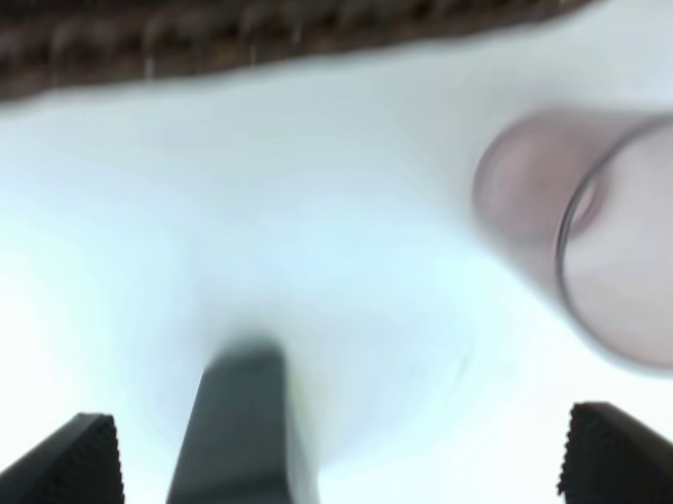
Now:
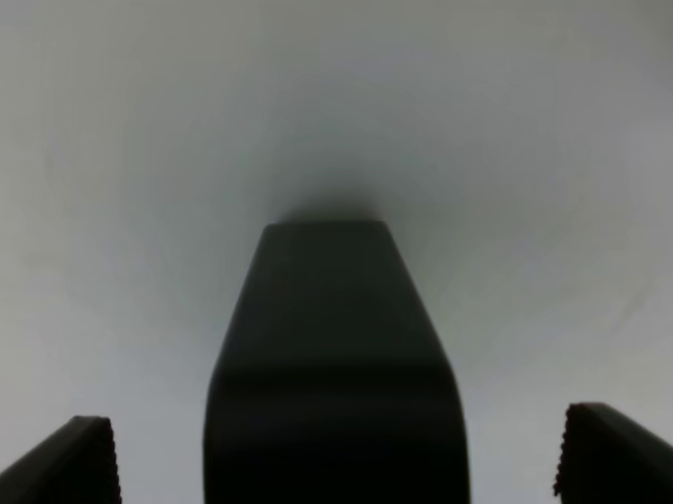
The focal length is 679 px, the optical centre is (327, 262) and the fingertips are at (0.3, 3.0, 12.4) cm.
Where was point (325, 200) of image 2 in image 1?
[242, 335]
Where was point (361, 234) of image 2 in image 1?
[263, 369]
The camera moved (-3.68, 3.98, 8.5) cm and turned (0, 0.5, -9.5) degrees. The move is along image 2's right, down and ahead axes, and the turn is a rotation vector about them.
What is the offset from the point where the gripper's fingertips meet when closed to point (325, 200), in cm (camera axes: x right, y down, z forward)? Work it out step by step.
In image 1: (242, 335)
Lens distortion: small
Corrected for the turn = (242, 335) rotated by (0, -0.5, 9.5) degrees = (225, 320)
Disparity in y = 320 − 200 = 120 px
Pixels from centre = 320 − 262 = 58 px
Depth = (focal length × move down − pixels from centre × move ahead) ÷ disparity = (679 × 3.98 − 58 × 8.5) ÷ 120 = (2702.42 − 493) ÷ 120 = 2209.42 ÷ 120 = 18.4 cm
Right of the camera = (x − centre x) × depth ÷ focal length = (325 − 327) × 18.4 ÷ 679 = -0.1 cm
Down from the camera = (y − centre y) × depth ÷ focal length = (200 − 262) × 18.4 ÷ 679 = -1.7 cm
From the fingertips = (right, down, depth) − fingertips = (-0.1, -1.7, 18.4) − (0.3, 3.0, 12.4) = (-0.4, -4.7, 6.0) cm
Between the fingers? no
